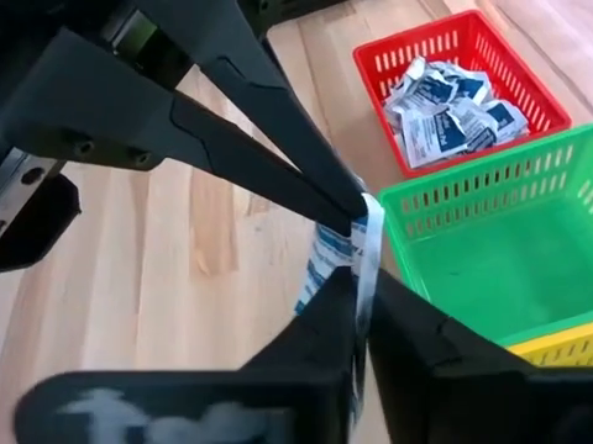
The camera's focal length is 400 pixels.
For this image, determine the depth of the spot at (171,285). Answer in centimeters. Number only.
33.6
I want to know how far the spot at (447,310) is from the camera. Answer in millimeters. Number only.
258
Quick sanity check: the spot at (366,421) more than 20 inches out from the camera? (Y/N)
N
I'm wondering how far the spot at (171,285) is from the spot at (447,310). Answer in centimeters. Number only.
21.6
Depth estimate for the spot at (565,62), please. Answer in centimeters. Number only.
34.1
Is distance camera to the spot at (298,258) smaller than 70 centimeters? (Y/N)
Y
